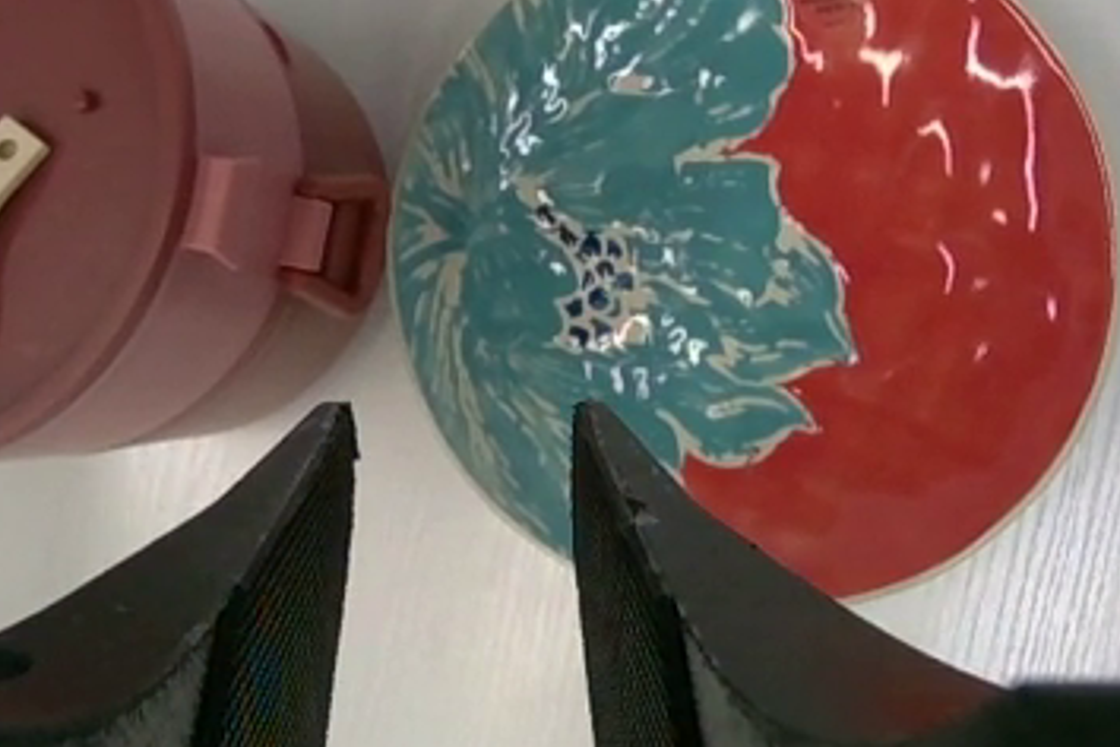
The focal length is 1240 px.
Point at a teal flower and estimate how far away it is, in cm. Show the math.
Location: (593, 248)
Edges: (396, 280), (781, 203)
Apparent size = √((781 - 396)² + (280 - 203)²) = 393 px
True size ≈ 12.2 cm
Distance from the camera = focal length · true size / apparent size = 1240 · 12.2 / 393 = 38.5 cm
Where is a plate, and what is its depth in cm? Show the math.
Location: (754, 185)
Edges: (399, 178), (1111, 298)
Apparent size = √((1111 - 399)² + (298 - 178)²) = 722 px
True size ≈ 21.1 cm
Distance from the camera = focal length · true size / apparent size = 1240 · 21.1 / 722 = 36.2 cm
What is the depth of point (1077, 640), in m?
0.36
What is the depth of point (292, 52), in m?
0.34
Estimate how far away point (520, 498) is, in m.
0.38
